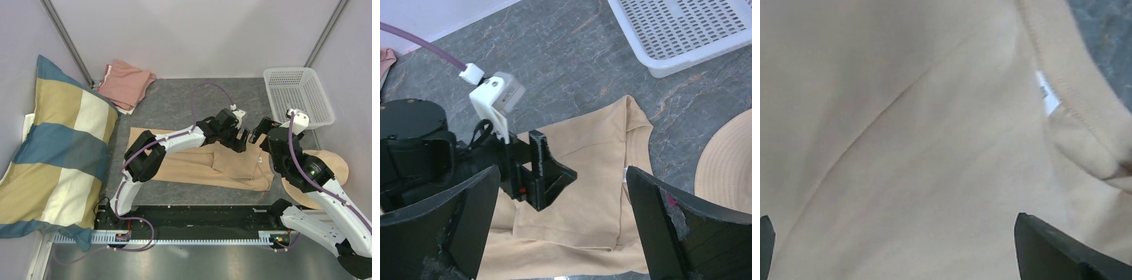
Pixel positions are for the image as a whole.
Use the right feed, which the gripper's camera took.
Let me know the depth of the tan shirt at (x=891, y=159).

Depth: 20.9 centimeters.

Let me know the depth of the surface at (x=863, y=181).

Depth: 20.2 centimeters.

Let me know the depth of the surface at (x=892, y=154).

Depth: 20.9 centimeters.

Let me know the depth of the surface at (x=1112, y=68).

Depth: 27.2 centimeters.

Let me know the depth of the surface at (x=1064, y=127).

Depth: 25.6 centimeters.

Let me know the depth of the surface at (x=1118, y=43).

Depth: 27.4 centimeters.

